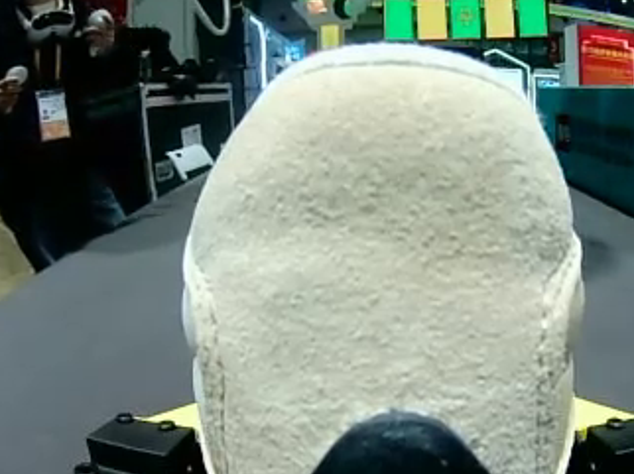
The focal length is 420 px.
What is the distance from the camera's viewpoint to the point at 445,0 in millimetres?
5994

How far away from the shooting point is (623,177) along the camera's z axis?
37.1 centimetres

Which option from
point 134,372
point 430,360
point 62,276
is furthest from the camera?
point 62,276

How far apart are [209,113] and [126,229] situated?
2143mm

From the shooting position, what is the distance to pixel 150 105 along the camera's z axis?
6.223ft

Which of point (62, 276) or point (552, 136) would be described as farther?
point (552, 136)

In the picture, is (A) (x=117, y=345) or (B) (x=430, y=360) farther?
(A) (x=117, y=345)

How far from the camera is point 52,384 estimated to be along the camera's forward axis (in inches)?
7.31

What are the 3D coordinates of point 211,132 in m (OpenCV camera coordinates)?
(-0.665, -0.638, 2.486)

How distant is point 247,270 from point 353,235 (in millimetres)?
15

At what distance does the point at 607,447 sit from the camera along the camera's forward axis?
5.7cm

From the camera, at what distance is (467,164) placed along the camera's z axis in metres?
0.051

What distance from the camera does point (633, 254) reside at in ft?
0.857

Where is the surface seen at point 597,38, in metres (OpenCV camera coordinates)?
(4.456, -3.391, 5.183)

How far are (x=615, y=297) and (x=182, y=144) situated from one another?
2259mm

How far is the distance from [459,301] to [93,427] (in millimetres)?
178

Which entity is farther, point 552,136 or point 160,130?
point 160,130

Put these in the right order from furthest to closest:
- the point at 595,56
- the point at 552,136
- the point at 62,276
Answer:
the point at 595,56 > the point at 552,136 > the point at 62,276

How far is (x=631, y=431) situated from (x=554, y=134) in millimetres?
603

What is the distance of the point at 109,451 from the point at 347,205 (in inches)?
2.82

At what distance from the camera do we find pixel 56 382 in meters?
0.188

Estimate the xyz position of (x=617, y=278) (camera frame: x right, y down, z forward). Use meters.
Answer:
(0.202, 0.028, 0.230)

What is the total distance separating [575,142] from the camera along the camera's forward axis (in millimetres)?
478
